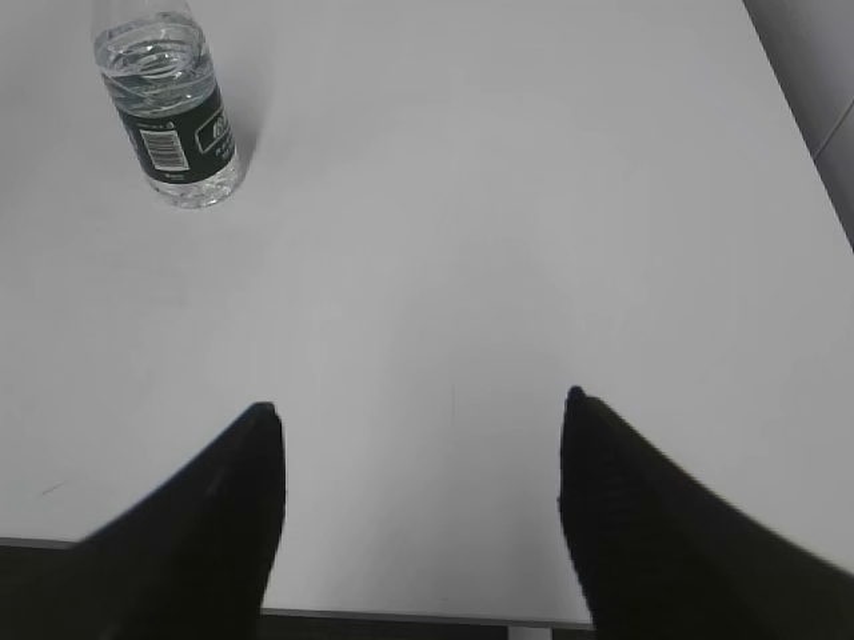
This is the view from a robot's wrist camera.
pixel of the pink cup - not visible
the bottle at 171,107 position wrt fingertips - 0.136 metres left, 0.016 metres up, 0.285 metres forward
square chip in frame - no
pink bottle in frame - no
